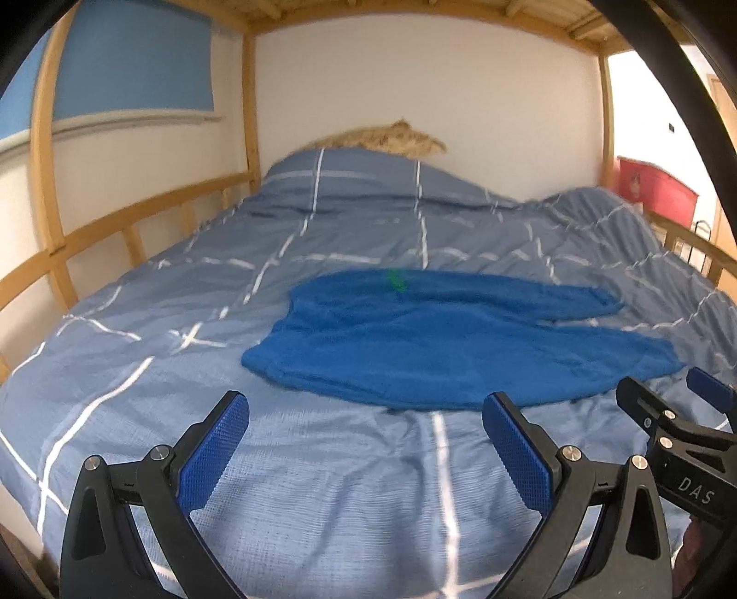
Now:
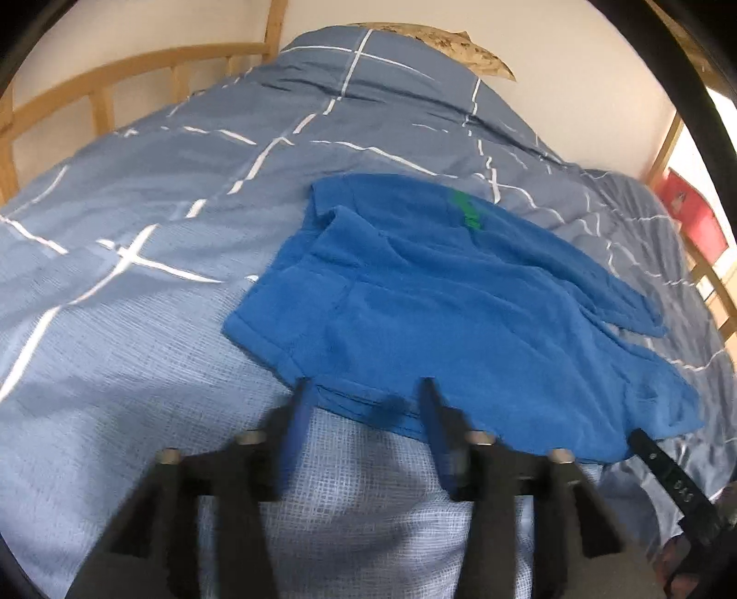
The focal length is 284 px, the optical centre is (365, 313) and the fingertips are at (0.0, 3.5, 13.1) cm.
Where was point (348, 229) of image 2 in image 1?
[303, 310]
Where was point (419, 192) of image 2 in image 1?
[360, 278]
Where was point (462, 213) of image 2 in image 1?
[391, 283]
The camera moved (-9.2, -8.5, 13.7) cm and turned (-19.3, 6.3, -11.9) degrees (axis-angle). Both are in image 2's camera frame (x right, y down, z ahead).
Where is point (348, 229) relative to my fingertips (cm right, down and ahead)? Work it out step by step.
Match in image 1: (303, 310)
Lens distortion: small
With the camera's turn undone = (303, 310) rotated by (19.3, -6.3, 11.9) degrees = (276, 191)
Parallax in x = 276 - 348 = -72 px
Pixels from centre = 276 - 365 = -89 px
Depth = (focal length · move right - pixels from centre · move ahead) / parallax = (284 · (-9.2) - (-89) · 13.7) / (-72) = (-2612.8 - (-1219.3)) / (-72) = -1393.5 / (-72) = 19.4 cm
Right of the camera ≈ -1.1 cm
Down from the camera ≈ -5.9 cm
From the fingertips = (right, down, depth) - fingertips = (-1.1, -5.9, 19.4) - (0.0, 3.5, 13.1) = (-1.1, -9.4, 6.3) cm
Would closing now pinch that exact spot? no
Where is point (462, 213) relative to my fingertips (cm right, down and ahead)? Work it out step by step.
Match in image 1: (391, 283)
Lens distortion: too large to triangulate
Depth ≈ 29.7 cm
Right of the camera ≈ 11.2 cm
Down from the camera ≈ -11.5 cm
From the fingertips = (right, down, depth) - fingertips = (11.2, -11.5, 29.7) - (0.0, 3.5, 13.1) = (11.2, -15.0, 16.6) cm
Would closing now pinch that exact spot? no
